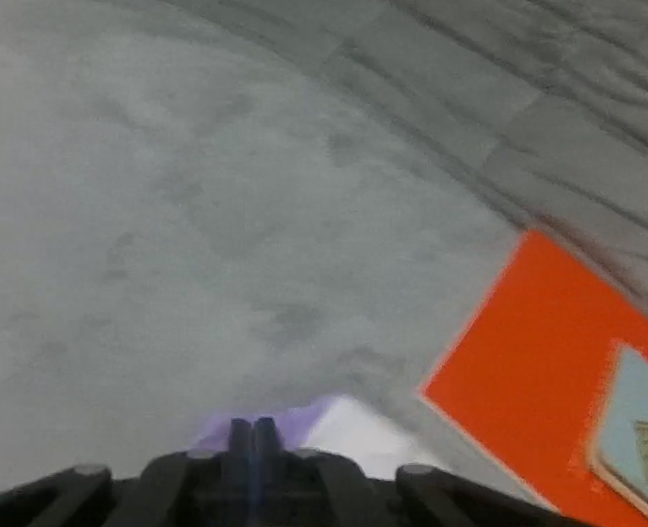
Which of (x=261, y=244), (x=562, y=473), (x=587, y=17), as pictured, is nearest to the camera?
(x=562, y=473)

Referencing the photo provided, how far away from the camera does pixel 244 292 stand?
20.3cm

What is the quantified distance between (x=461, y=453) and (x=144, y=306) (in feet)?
0.432

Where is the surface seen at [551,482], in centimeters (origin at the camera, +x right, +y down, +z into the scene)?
(9.4, 8.4, 17.5)

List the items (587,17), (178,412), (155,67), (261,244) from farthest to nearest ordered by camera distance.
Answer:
(155,67)
(587,17)
(261,244)
(178,412)

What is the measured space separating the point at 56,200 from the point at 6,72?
153 millimetres

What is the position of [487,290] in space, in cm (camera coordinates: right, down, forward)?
(8.1, 1.2, 24.1)

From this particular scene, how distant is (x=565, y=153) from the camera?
28.9 cm

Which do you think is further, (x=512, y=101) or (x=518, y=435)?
(x=512, y=101)

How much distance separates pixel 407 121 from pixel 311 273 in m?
0.147

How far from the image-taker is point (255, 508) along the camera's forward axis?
9.4cm

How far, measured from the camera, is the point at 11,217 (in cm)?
19.4

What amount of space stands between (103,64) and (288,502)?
0.312 meters

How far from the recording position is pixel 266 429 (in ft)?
0.415

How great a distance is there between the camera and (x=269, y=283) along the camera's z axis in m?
0.209

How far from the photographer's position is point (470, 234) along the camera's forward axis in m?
0.272

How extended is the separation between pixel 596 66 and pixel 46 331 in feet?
1.097

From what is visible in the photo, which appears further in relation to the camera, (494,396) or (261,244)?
(261,244)

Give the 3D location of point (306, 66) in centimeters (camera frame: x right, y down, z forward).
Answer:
(-0.9, -13.8, 33.9)

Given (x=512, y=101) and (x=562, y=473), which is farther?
(x=512, y=101)

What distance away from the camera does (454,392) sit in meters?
0.194

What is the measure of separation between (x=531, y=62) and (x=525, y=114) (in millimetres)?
39

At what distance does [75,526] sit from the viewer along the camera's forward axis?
6.8cm
